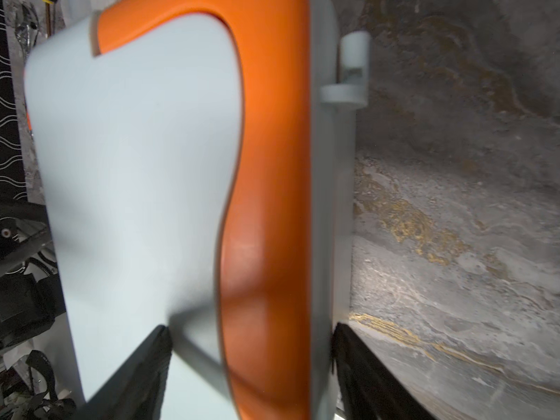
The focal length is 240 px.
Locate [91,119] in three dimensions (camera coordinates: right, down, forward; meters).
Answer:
(-0.072, -0.032, 0.081)

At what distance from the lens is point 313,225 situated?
73 millimetres

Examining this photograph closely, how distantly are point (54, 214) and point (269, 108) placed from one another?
0.391ft

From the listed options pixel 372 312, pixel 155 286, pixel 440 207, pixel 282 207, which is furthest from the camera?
pixel 372 312

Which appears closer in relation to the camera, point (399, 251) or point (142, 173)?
point (142, 173)

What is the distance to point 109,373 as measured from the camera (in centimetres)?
11.9

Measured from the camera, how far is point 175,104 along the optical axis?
0.07 meters

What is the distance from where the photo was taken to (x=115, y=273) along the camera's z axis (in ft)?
0.32

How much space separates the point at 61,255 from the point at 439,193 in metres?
0.24

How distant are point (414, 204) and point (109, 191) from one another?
0.20 metres

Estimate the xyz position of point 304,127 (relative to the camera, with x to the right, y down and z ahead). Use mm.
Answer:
(6, -20, 63)

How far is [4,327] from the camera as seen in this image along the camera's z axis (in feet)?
0.91

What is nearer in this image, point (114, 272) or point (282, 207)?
point (282, 207)

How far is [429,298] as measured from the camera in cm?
20.1

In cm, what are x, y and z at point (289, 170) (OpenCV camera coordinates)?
(0.2, -1.0, 6.5)

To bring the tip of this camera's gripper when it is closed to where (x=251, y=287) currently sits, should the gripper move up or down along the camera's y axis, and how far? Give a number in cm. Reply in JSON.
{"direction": "up", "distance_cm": 2.5}

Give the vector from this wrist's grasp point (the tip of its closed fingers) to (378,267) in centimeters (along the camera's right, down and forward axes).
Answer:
(9.1, -0.4, 11.5)

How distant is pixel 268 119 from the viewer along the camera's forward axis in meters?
0.06

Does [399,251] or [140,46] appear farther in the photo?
[399,251]

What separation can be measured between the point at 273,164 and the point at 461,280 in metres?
0.19

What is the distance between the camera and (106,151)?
8.2 cm

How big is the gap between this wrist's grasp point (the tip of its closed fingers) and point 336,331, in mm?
32

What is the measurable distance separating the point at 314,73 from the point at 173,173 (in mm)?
50

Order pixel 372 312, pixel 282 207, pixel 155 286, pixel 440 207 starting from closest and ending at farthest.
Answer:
pixel 282 207 < pixel 155 286 < pixel 440 207 < pixel 372 312

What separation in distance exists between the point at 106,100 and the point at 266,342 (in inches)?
3.78

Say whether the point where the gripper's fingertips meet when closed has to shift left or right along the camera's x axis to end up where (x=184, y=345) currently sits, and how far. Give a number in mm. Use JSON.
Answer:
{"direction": "left", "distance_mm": 30}

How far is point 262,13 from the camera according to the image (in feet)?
0.19
